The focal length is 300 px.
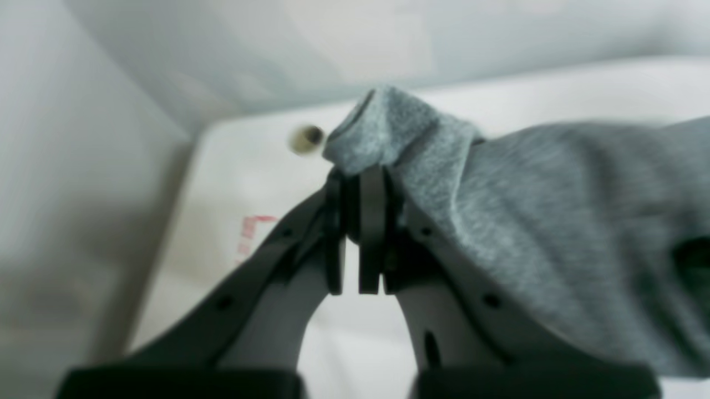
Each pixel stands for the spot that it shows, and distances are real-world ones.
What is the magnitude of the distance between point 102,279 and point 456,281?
0.586 metres

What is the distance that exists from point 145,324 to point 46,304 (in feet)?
0.411

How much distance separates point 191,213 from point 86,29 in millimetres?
322

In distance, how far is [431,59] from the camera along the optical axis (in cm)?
46.6

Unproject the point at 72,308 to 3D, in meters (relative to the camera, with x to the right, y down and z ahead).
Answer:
(-0.416, 0.153, 0.427)

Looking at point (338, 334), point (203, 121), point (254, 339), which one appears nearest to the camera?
point (254, 339)

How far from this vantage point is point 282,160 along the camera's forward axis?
548mm

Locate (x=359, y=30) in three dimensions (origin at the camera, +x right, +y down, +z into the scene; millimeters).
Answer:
(-2, -249, 435)

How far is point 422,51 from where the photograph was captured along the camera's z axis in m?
0.455

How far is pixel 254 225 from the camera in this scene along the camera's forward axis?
48.4cm

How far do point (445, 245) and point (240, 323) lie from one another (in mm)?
52

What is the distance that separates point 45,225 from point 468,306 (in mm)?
573

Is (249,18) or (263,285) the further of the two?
(249,18)

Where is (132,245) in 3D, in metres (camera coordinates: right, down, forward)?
(-0.385, 0.072, 0.505)

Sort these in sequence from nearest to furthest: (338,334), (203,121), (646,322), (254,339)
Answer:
(254,339)
(646,322)
(338,334)
(203,121)

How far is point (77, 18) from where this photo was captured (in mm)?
444

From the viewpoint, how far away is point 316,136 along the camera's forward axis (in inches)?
21.52

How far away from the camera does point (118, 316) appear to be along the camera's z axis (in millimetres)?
474

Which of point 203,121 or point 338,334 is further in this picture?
point 203,121

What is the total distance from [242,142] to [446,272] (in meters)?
0.609

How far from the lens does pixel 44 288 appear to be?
402mm

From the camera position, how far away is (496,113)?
0.462 metres

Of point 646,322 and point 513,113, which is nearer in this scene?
point 646,322
